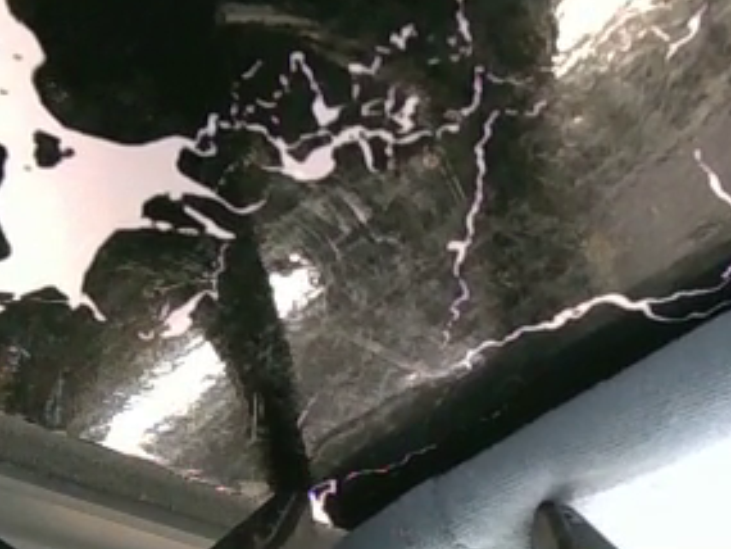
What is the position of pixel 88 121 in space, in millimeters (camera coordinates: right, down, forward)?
(-26, -14, 97)

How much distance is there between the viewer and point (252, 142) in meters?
0.10

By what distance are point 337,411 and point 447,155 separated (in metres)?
0.05

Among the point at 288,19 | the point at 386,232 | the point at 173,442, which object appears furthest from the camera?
the point at 173,442

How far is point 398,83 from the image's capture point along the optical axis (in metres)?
0.10

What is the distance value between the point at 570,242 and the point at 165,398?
5.5cm

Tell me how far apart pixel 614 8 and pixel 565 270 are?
0.114 feet

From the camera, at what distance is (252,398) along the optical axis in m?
0.13

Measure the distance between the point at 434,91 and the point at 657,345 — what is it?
2.08 inches

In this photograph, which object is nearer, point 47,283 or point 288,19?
point 288,19

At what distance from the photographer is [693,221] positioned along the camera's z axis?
0.371 ft

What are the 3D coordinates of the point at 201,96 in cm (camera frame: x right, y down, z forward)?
(-1.5, -1.6, 9.6)

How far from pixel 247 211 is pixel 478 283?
29 millimetres

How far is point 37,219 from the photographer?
0.346ft

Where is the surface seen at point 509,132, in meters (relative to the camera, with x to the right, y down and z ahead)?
(0.014, -0.014, 0.102)

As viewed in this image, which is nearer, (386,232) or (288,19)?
(288,19)

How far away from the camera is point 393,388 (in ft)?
0.43

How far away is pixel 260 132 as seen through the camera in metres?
0.10

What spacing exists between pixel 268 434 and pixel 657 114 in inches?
2.68

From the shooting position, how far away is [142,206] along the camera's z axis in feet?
0.35

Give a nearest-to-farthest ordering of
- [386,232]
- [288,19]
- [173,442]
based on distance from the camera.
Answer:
1. [288,19]
2. [386,232]
3. [173,442]

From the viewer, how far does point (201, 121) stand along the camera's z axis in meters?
0.10

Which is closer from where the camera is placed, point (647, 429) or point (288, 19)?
point (288, 19)
